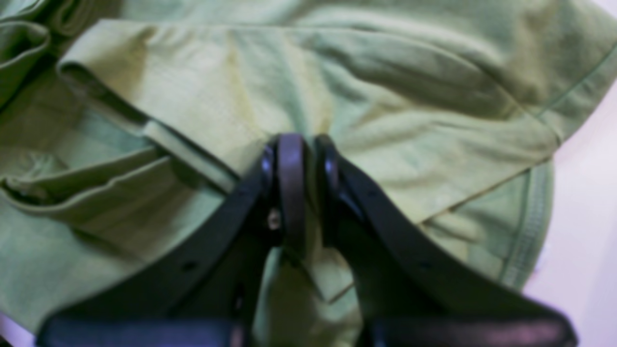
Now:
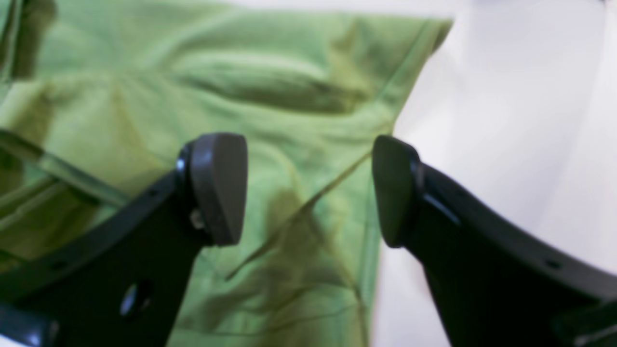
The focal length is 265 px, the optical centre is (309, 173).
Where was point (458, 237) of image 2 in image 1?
on the gripper
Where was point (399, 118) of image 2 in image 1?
[570, 140]
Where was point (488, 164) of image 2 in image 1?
out of view
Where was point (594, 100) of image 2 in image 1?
out of view
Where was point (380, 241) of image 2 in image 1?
hidden
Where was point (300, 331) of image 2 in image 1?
out of view
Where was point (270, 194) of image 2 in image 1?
hidden
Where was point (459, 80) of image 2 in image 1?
out of view
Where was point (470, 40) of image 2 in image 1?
out of view
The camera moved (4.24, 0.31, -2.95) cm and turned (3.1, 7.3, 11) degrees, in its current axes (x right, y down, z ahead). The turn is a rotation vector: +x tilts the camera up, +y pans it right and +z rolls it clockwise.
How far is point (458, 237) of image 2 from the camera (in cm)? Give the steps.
Match in image 1: it moves with the camera, so can't triangulate
Estimated depth ~ 6.6 cm
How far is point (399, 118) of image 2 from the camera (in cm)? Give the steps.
Match in image 1: (570, 140)
Lens distortion: small
Corrected for the turn = (570, 140) rotated by (-3.1, -7.3, -11) degrees = (501, 116)
Disparity in x = 501 - 399 = 102 px
Pixels from centre = 501 - 309 = 192 px
Depth = (focal length * move right - pixels from centre * move ahead) / disparity = (265 * 4.24 - 192 * (-2.95)) / 102 = (1123.6 - (-566.4)) / 102 = 1690 / 102 = 16.6 cm
